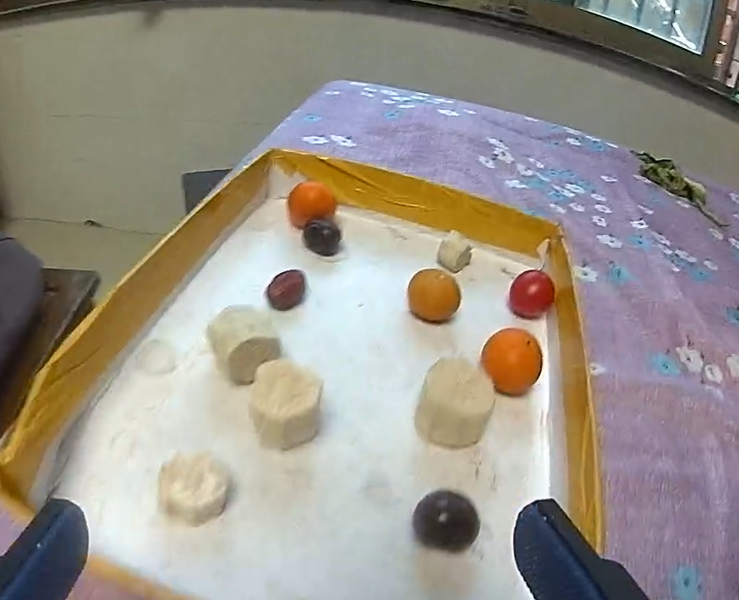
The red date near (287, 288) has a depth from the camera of 293 mm.
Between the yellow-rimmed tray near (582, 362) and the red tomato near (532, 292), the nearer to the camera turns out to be the yellow-rimmed tray.
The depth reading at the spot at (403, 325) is 307 mm.
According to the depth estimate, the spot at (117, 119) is 1458 mm from the camera.
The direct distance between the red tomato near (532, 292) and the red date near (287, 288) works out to 154 mm.
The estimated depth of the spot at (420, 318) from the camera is 315 mm.
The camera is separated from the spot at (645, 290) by 387 mm.
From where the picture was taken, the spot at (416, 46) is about 1256 mm away.
